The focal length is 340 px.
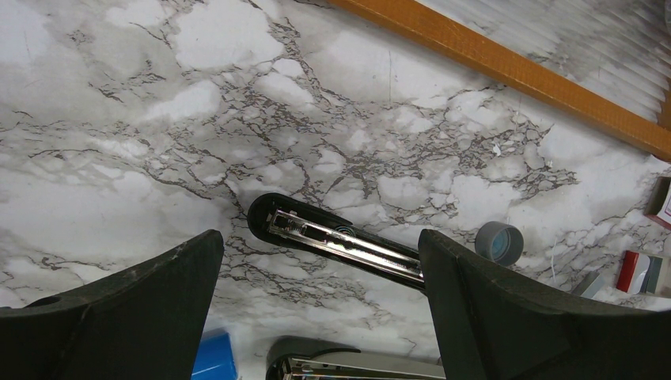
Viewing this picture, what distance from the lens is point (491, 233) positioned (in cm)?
25.2

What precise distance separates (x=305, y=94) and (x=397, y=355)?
0.197 metres

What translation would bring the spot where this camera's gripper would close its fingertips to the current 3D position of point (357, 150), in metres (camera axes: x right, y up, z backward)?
(0.019, 0.047, -0.074)

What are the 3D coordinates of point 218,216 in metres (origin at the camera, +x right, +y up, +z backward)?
(-0.071, -0.013, -0.202)

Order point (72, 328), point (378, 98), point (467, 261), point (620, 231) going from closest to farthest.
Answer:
1. point (72, 328)
2. point (467, 261)
3. point (378, 98)
4. point (620, 231)

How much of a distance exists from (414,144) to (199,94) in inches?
5.46

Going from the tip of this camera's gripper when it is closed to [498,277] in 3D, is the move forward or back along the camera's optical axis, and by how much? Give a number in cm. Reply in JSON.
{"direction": "back", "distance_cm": 5.7}

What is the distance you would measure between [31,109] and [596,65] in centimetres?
38.4

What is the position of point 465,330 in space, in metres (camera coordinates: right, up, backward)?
(0.037, -0.040, -0.100)

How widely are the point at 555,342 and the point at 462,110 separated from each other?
8.20 inches

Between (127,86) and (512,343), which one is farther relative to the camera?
(127,86)

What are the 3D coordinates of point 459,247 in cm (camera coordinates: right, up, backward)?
(4.2, -1.9, -12.0)

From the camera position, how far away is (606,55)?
27.9 cm

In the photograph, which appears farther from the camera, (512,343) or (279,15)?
(279,15)

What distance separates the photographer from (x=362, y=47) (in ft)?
0.708

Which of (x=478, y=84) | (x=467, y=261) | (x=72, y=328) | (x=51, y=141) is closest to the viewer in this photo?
(x=72, y=328)

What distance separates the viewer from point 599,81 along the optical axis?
0.918 feet

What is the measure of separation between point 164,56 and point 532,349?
0.205 metres

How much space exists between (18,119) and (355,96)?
0.584ft

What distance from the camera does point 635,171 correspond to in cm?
30.8

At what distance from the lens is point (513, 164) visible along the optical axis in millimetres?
264

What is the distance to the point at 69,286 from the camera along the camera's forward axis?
0.601 ft

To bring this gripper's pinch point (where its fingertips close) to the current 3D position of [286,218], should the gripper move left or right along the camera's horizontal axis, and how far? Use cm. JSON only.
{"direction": "left", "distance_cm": 2.1}

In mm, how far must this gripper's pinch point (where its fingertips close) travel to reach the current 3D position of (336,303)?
101

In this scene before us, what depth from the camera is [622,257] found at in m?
0.317

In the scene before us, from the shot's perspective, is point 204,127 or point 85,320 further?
point 204,127

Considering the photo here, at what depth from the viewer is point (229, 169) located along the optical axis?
0.201 meters
